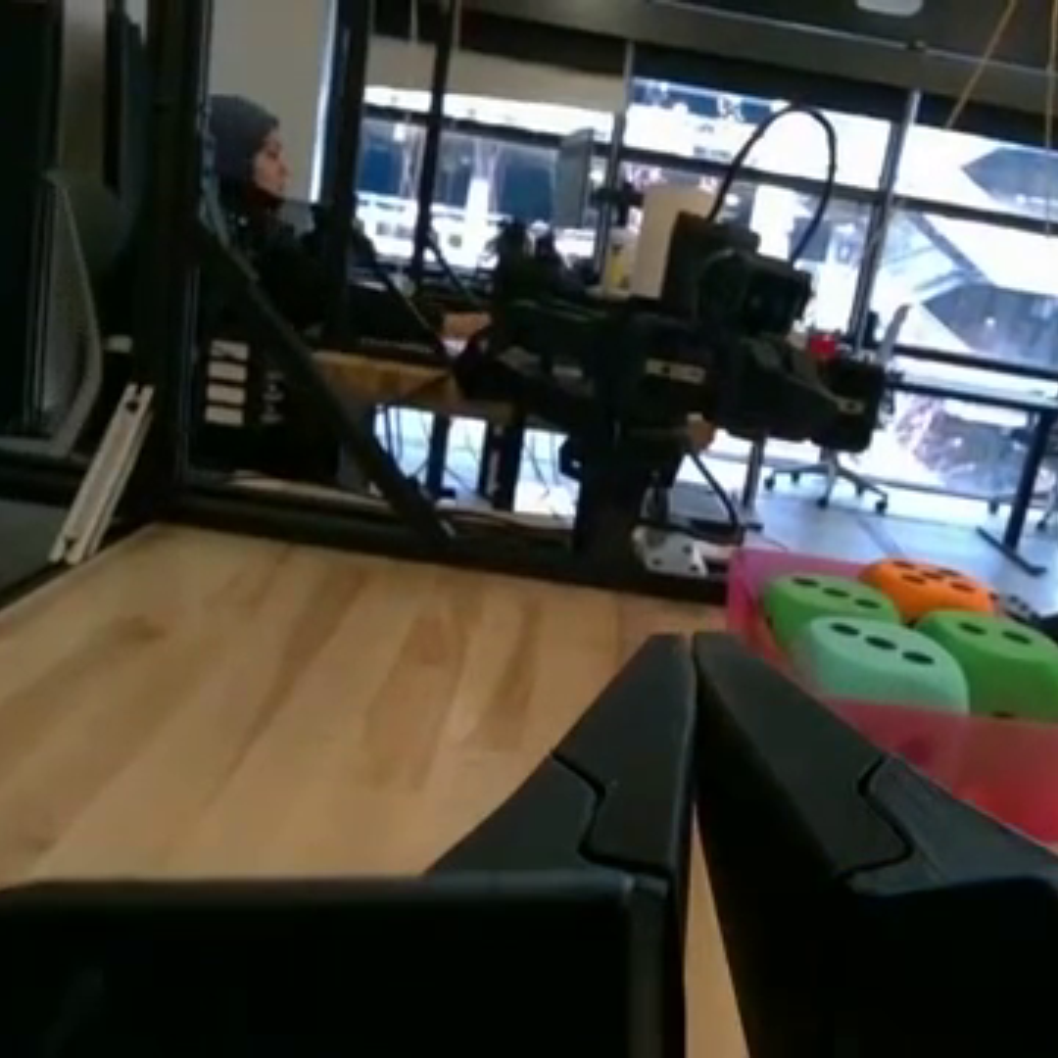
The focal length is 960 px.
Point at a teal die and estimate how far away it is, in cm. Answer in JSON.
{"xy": [868, 659], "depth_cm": 48.9}
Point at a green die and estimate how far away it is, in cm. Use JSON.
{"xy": [803, 598], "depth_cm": 57.1}
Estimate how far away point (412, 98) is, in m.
4.391
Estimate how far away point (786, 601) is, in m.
0.571
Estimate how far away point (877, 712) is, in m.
0.470
